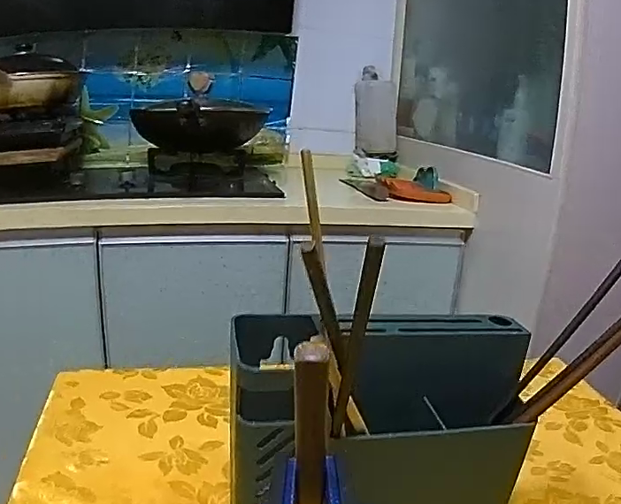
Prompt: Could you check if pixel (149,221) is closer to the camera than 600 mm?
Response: no

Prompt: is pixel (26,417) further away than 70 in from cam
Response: no

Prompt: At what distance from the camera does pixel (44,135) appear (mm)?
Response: 1009

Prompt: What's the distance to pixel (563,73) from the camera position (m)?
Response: 0.830

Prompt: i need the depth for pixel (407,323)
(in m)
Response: 0.367

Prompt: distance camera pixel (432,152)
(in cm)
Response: 133.7

